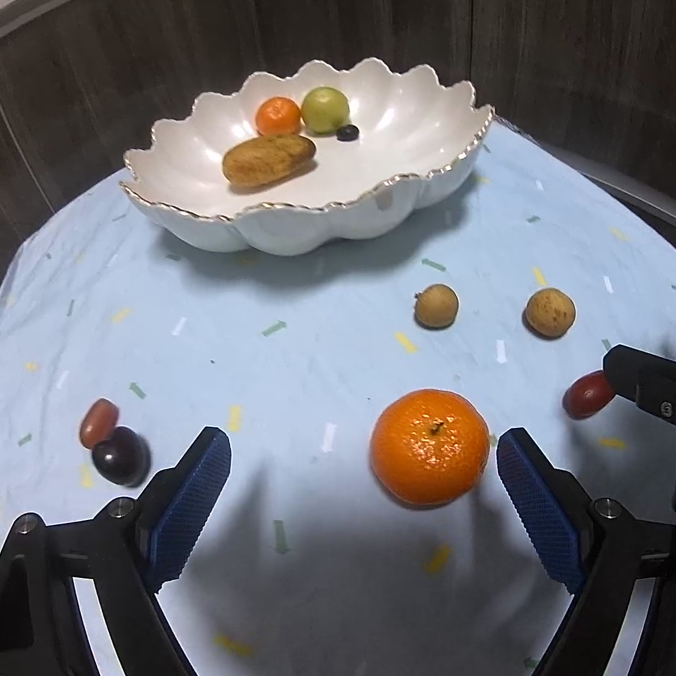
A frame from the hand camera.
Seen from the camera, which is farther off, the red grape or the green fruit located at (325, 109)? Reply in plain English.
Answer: The green fruit, by depth.
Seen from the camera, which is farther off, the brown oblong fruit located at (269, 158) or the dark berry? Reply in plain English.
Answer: The dark berry, by depth.
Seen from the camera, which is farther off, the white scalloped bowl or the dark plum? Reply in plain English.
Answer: The white scalloped bowl, by depth.
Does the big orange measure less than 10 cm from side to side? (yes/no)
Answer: yes
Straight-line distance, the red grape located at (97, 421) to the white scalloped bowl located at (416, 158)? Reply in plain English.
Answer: 29.9 cm or so.
